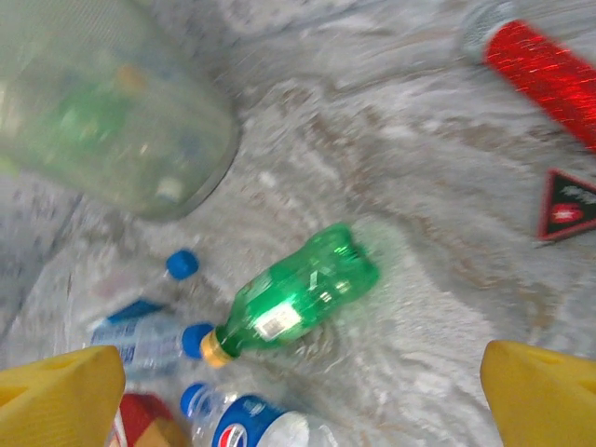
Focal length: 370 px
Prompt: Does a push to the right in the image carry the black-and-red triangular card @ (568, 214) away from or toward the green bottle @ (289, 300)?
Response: away from

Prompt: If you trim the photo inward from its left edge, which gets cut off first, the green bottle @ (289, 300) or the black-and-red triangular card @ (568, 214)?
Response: the green bottle

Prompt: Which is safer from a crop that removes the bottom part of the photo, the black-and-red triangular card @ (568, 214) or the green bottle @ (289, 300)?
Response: the black-and-red triangular card

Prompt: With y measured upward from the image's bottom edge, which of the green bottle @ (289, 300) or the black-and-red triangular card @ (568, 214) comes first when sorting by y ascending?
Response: the green bottle

